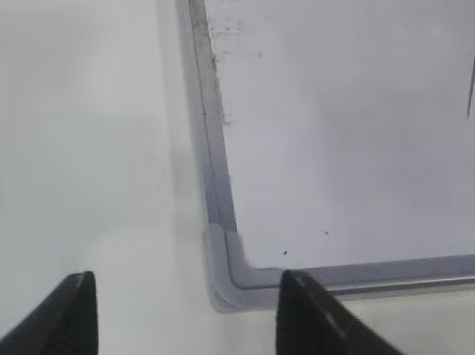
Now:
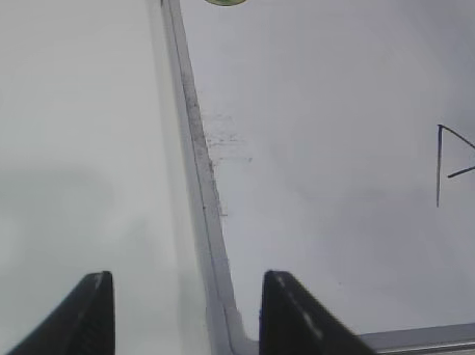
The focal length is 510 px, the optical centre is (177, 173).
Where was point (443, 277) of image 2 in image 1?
[463, 201]
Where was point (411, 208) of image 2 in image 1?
[437, 119]
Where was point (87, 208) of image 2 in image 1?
[69, 108]
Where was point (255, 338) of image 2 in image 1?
[256, 266]
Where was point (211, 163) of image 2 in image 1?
[214, 58]
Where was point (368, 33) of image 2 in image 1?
out of view
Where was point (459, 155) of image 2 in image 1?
out of view
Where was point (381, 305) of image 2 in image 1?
[394, 231]
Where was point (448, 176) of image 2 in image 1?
out of view
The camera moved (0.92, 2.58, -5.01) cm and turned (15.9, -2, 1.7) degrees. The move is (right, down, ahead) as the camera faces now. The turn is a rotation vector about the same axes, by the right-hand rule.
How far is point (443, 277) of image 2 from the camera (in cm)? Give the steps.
Same point in image 1: (463, 201)
Lens distortion: small
Without the rotation = (463, 201) rotated by (-15.9, 2, -1.7) degrees = (506, 342)
Shift in y = 342 - 277 = 65 px
Pixels from centre = 342 - 173 = 169 px
Depth = (focal length × move down - pixels from centre × move ahead) / shift = (510 × 2.58 - 169 × (-5.01)) / 65 = (1315.8 - (-846.69)) / 65 = 2162.49 / 65 = 33.3 cm
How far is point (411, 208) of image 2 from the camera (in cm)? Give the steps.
Same point in image 1: (437, 119)
Lens distortion: small
Without the rotation = (437, 119) rotated by (-15.9, 2, -1.7) degrees = (462, 254)
Shift in x = 462 - 411 = 51 px
Pixels from centre = 462 - 177 = 285 px
Depth = (focal length × move right - pixels from centre × move ahead) / shift = (510 × 0.92 - 285 × (-5.01)) / 51 = (469.2 - (-1427.85)) / 51 = 1897.05 / 51 = 37.2 cm
